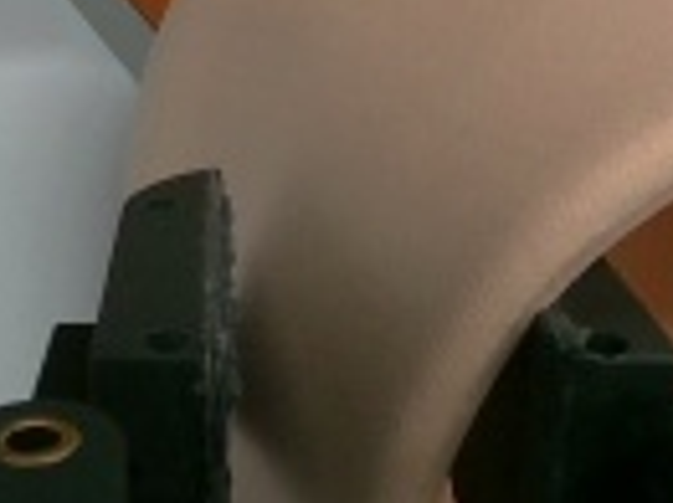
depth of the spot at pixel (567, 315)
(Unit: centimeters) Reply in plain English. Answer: The spot at pixel (567, 315) has a depth from the camera of 7.8 centimeters.
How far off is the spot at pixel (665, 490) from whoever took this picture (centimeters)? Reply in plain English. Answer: In camera coordinates, the spot at pixel (665, 490) has a depth of 7.3 centimeters.
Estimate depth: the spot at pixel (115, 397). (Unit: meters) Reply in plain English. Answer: In camera coordinates, the spot at pixel (115, 397) has a depth of 0.074 meters.
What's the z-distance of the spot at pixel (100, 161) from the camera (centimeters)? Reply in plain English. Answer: The range from the camera to the spot at pixel (100, 161) is 18.7 centimeters.
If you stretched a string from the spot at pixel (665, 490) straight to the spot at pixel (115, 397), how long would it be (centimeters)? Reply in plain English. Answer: The spot at pixel (665, 490) and the spot at pixel (115, 397) are 3.6 centimeters apart.
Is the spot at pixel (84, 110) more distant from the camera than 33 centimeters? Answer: nope
